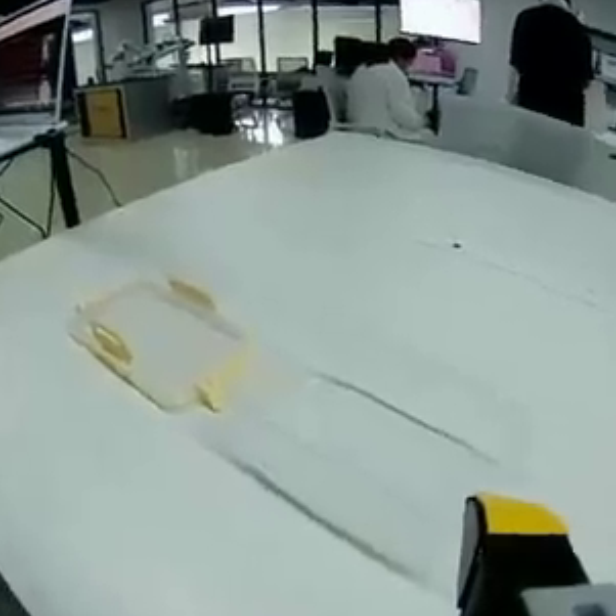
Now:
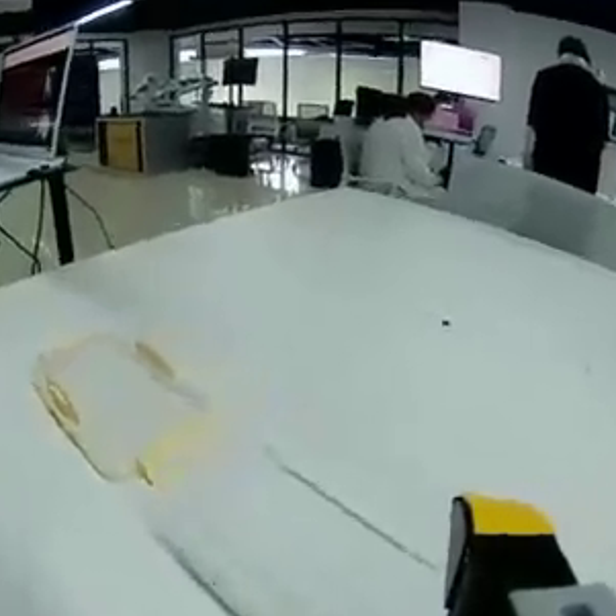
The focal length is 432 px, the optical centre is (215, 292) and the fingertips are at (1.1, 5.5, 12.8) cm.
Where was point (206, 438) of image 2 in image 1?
[254, 365]
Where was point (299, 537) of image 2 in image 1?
[362, 441]
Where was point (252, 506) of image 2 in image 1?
[312, 419]
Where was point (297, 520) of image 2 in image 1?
[357, 427]
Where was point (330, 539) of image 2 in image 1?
[390, 440]
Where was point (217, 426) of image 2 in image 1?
[262, 354]
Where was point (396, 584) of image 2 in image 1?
[455, 475]
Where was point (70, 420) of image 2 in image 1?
[122, 360]
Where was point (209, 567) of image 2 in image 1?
[281, 478]
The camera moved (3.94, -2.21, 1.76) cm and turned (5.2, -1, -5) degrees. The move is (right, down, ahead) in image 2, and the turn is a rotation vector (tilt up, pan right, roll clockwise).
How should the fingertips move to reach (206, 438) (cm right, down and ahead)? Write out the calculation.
Same point in image 1: (254, 365)
Lens distortion: small
With the camera's turn undone = (254, 365) rotated by (-5.2, 1, 5) degrees = (254, 410)
Parallax in x = 254 − 206 = 48 px
Pixels from centre = 254 − 215 = 39 px
Depth = (focal length × move right − pixels from centre × move ahead) / parallax = (432 × 3.94 − 39 × 1.76) / 48 = (1702.08 − 68.64) / 48 = 1633.44 / 48 = 34.0 cm
Right of the camera ≈ -0.7 cm
Down from the camera ≈ 12.0 cm
Offset = (right, down, depth) − fingertips = (-0.7, 12.0, 34.0) − (1.1, 5.5, 12.8) = (-1.8, 6.5, 21.2) cm
Between the fingers? no
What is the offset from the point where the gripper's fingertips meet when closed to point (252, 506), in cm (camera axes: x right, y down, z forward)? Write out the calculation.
Same point in image 1: (312, 419)
Lens distortion: large, but it has little effect on this depth
With the camera's turn undone = (312, 419) rotated by (-5.2, 1, 5) degrees = (310, 472)
Parallax in x = 310 − 252 = 58 px
Pixels from centre = 310 − 215 = 95 px
Depth = (focal length × move right − pixels from centre × move ahead) / parallax = (432 × 3.94 − 95 × 1.76) / 58 = (1702.08 − 167.2) / 58 = 1534.88 / 58 = 26.5 cm
Right of the camera ≈ 2.5 cm
Down from the camera ≈ 14.5 cm
Offset = (right, down, depth) − fingertips = (2.5, 14.5, 26.5) − (1.1, 5.5, 12.8) = (1.4, 9.0, 13.7) cm
Between the fingers? no
